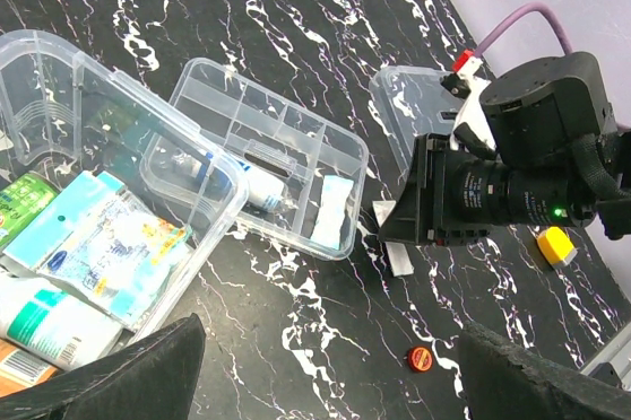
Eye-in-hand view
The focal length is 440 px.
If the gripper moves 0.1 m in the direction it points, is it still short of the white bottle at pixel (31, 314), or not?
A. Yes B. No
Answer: B
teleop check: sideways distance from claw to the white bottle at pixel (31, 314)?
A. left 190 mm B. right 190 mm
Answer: A
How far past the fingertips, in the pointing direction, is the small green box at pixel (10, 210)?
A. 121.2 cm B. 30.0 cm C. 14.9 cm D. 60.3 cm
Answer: C
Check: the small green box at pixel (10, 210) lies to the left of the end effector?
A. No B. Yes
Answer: B
